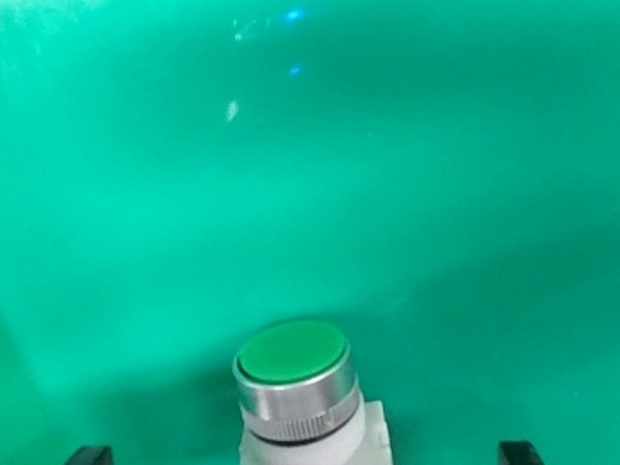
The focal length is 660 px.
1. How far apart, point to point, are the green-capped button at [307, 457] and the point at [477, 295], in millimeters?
55 millimeters.
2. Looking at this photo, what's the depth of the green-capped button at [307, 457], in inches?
5.5 inches.
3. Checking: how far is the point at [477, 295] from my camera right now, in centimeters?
15.7 centimeters.
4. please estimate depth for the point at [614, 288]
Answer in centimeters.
15.6 centimeters.
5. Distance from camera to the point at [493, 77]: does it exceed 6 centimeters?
Yes.
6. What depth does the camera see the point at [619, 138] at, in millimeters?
144 millimeters.
